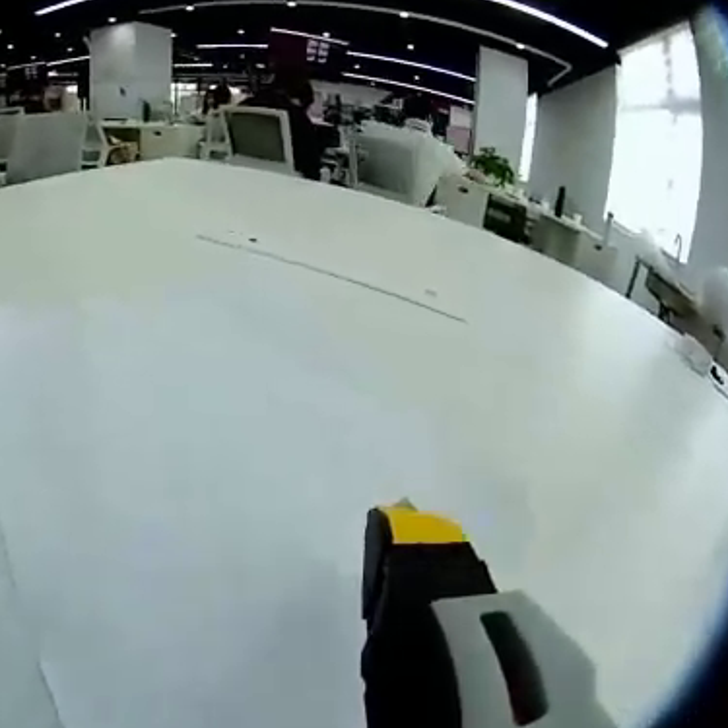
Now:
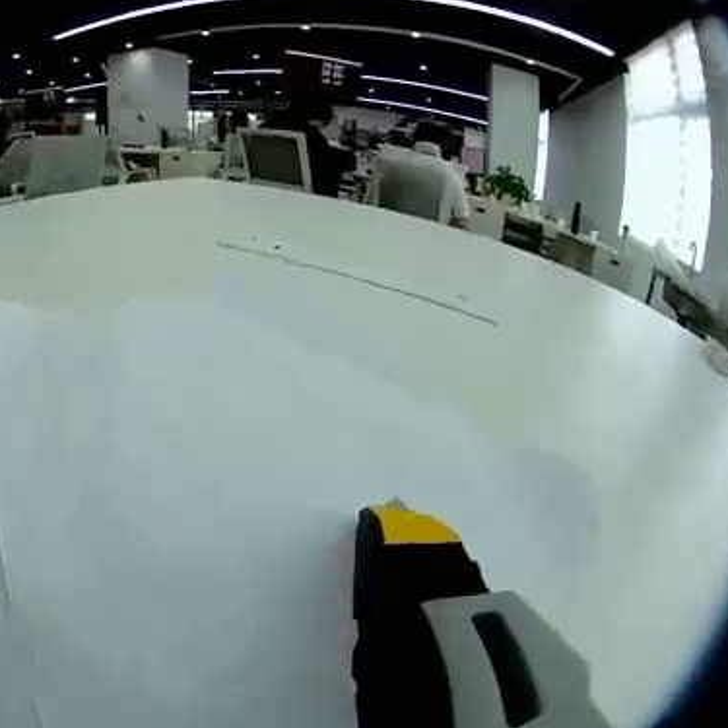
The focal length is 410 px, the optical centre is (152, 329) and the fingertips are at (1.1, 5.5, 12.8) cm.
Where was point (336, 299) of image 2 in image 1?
[312, 301]
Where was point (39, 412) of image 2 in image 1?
[33, 421]
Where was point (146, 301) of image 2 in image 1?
[129, 305]
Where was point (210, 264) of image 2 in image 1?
[192, 259]
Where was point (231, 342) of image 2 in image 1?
[210, 349]
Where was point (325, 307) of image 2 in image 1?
[300, 310]
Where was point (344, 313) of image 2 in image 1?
[319, 316]
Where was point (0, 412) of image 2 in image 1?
out of view
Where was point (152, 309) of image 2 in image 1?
[135, 314]
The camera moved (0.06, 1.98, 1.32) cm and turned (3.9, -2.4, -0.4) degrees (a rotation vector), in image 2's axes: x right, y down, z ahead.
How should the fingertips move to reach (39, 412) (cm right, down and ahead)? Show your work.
Match in image 1: (33, 421)
Lens distortion: small
Without the rotation = (33, 421) rotated by (-3.9, 2.4, 0.4) degrees = (49, 449)
Parallax in y = 449 - 412 = 37 px
Pixels from centre = 449 - 329 = 120 px
Depth = (focal length * move down - pixels from centre * move ahead) / parallax = (410 * 1.98 - 120 * 1.32) / 37 = (811.8 - 158.4) / 37 = 653.4 / 37 = 17.7 cm
Right of the camera: about -5.1 cm
Down from the camera: about 3.7 cm
From the fingertips = (right, down, depth) - fingertips = (-5.1, 3.7, 17.7) - (1.1, 5.5, 12.8) = (-6.2, -1.8, 4.9) cm
Is that point where the fingertips would close? no
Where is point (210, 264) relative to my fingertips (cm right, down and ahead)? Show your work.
Match in image 1: (192, 259)
Lens distortion: small
Without the rotation = (192, 259) rotated by (-3.9, 2.4, 0.4) degrees = (209, 288)
Parallax in y = 288 - 264 = 24 px
Pixels from centre = 288 - 329 = -41 px
Depth = (focal length * move down - pixels from centre * move ahead) / parallax = (410 * 1.98 - (-41) * 1.32) / 24 = (811.8 - (-54.12)) / 24 = 865.92 / 24 = 36.1 cm
Right of the camera = (x - centre x) * depth / focal length = (210 - 152) * 36.1 / 410 = 5.1 cm
Down from the camera = (y - centre y) * depth / focal length = (264 - 329) * 36.1 / 410 = -5.7 cm
From the fingertips = (right, down, depth) - fingertips = (5.1, -5.7, 36.1) - (1.1, 5.5, 12.8) = (4.0, -11.2, 23.3) cm
Is that point where the fingertips would close? no
